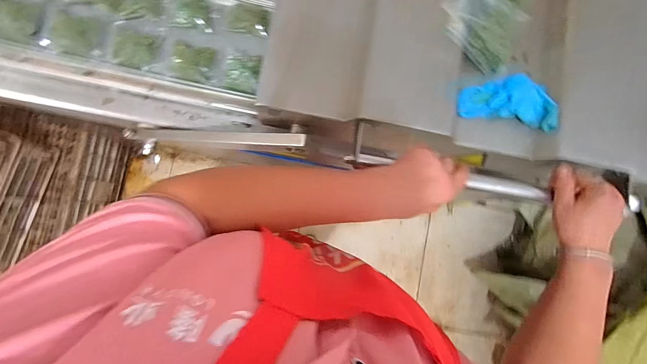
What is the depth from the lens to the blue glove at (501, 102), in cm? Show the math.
Opposite edges: (458, 93), (559, 109)
Actual span across the line of sight ≈ 14.4 cm
Span in pixels = √((559 − 458)² + (109 − 93)²) = 102 px
Focal length ≈ 300 px
Distance = focal length × actual span ÷ span in pixels = 300 × 14.4 ÷ 102 = 42.4 cm
